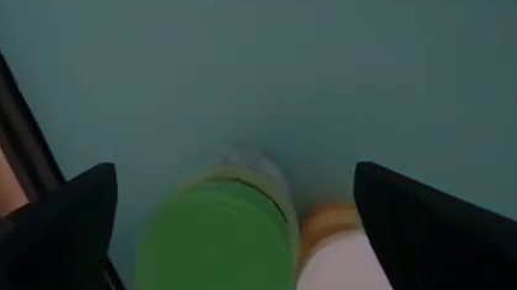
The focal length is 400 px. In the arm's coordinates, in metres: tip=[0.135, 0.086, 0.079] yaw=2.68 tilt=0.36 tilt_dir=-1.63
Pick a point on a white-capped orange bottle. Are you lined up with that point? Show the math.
White-capped orange bottle: at (346, 269)
Where the gripper would land: (248, 149)
Offset right in the picture ~ 0.039 m
Offset up in the picture ~ -0.042 m
Picture right, in the arm's axes = (cos(yaw), sin(yaw)) = (cos(2.68), sin(2.68)) = (-0.895, 0.445)
Picture up, in the arm's axes = (-sin(yaw), cos(yaw)) = (-0.445, -0.895)
Move = offset right * picture right + offset up * picture up = 0.039 * (-0.895, 0.445) + (-0.042) * (-0.445, -0.895) = (-0.016, 0.055) m
Goal = tip + move = (0.135, 0.086) + (-0.016, 0.055) = (0.119, 0.141) m
Distance to move = sqrt((-0.016)**2 + 0.055**2) = 0.057 m
Lined up (within 0.02 m)? 0.057 >= 0.02, so no
